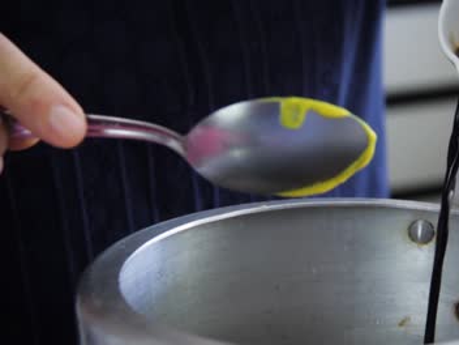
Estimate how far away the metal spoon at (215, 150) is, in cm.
62.9
